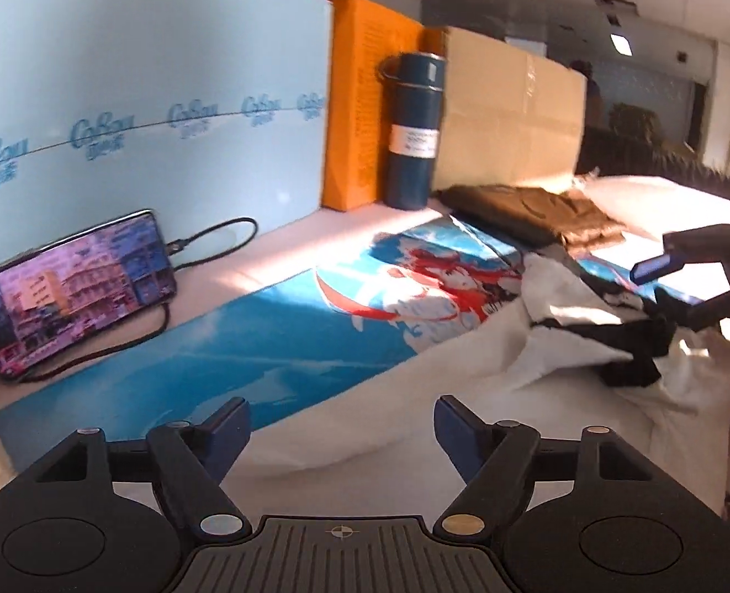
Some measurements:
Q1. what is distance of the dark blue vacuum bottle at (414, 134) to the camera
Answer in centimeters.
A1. Approx. 52 cm

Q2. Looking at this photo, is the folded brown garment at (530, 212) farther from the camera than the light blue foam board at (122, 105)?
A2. Yes

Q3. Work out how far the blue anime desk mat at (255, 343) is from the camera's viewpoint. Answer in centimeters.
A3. Approx. 27 cm

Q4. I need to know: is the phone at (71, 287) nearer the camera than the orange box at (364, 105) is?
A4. Yes

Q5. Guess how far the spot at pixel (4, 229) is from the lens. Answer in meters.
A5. Approx. 0.19 m

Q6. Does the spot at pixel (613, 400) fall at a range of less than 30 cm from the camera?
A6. Yes

